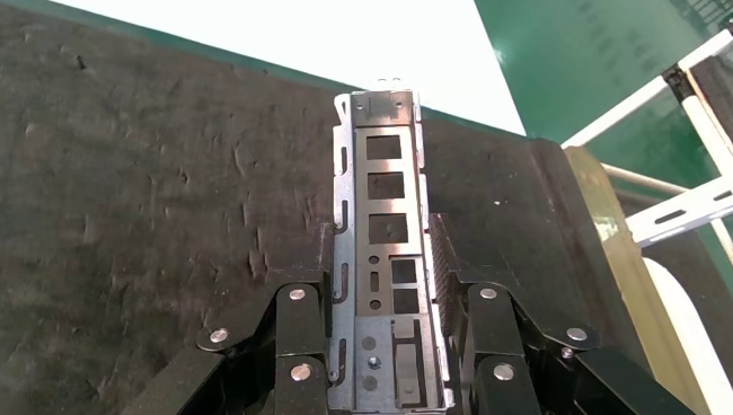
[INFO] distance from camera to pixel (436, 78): 52 cm.
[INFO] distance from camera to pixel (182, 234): 17 cm.
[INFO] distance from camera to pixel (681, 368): 28 cm.
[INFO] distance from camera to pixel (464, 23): 62 cm.
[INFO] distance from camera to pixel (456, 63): 56 cm.
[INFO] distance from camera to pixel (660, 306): 30 cm.
